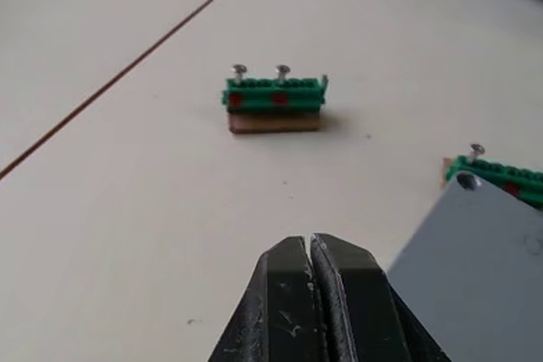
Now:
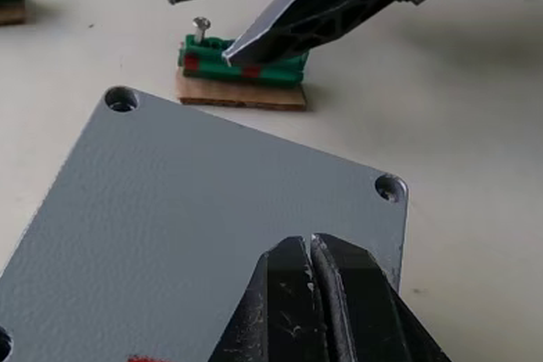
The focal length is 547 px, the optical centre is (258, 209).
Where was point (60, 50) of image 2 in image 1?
[346, 156]
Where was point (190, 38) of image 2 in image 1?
[462, 158]
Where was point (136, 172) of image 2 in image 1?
[481, 283]
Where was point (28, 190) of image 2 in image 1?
hidden
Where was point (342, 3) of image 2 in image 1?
moved
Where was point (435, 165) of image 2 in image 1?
out of view
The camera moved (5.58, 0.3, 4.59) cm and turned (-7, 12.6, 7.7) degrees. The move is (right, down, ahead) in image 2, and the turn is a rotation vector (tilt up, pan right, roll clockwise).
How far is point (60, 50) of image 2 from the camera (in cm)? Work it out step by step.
In image 1: (346, 156)
Lens distortion: small
Corrected for the turn = (346, 156) rotated by (7, -12.6, -7.7) degrees = (213, 85)
Disparity in x = 213 - 60 = 153 px
Pixels from centre = 213 - 258 = -45 px
Depth = (focal length * move right - pixels from centre * move ahead) / disparity = (547 * 5.58 - (-45) * 4.59) / 153 = (3052.26 - (-206.55)) / 153 = 3258.81 / 153 = 21.3 cm
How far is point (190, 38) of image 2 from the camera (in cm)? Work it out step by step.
In image 1: (462, 158)
Lens distortion: small
Corrected for the turn = (462, 158) rotated by (7, -12.6, -7.7) degrees = (324, 76)
Disparity in x = 324 - 190 = 134 px
Pixels from centre = 324 - 258 = 66 px
Depth = (focal length * move right - pixels from centre * move ahead) / disparity = (547 * 5.58 - 66 * 4.59) / 134 = (3052.26 - 302.94) / 134 = 2749.32 / 134 = 20.5 cm
